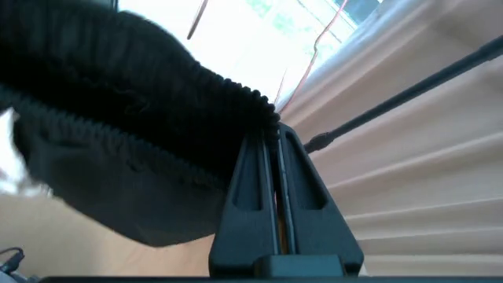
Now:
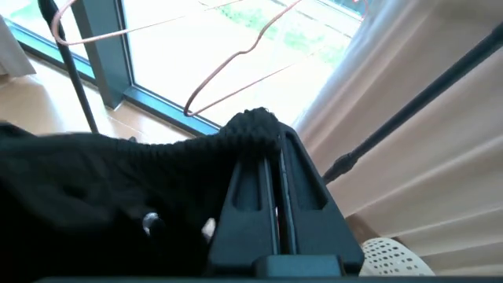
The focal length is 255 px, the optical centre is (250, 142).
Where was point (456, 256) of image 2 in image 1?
[383, 243]
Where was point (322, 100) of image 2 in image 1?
[314, 80]
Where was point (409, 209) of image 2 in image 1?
[358, 197]
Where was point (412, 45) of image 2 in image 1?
[407, 48]
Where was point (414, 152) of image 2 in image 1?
[379, 147]
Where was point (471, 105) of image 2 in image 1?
[438, 115]
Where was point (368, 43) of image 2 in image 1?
[371, 36]
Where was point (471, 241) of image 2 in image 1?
[399, 232]
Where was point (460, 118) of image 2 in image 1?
[425, 124]
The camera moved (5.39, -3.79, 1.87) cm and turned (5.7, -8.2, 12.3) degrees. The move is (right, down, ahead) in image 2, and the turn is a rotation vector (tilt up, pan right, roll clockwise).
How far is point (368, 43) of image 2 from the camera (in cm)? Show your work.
In image 1: (371, 36)
Lens distortion: small
Corrected for the turn = (371, 36) rotated by (-5.7, 8.2, -12.3) degrees = (388, 30)
Parallax in x = 388 - 368 = 20 px
Pixels from centre = 388 - 250 = 138 px
Depth = (focal length × move right - pixels from centre × move ahead) / parallax = (255 × 5.39 - 138 × 1.87) / 20 = (1374.45 - 258.06) / 20 = 1116.39 / 20 = 55.8 cm
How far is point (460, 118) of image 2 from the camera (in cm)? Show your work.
In image 1: (425, 124)
Lens distortion: small
Corrected for the turn = (425, 124) rotated by (-5.7, 8.2, -12.3) degrees = (476, 104)
Parallax in x = 476 - 460 = 16 px
Pixels from centre = 476 - 250 = 226 px
Depth = (focal length × move right - pixels from centre × move ahead) / parallax = (255 × 5.39 - 226 × 1.87) / 16 = (1374.45 - 422.62) / 16 = 951.83 / 16 = 59.5 cm
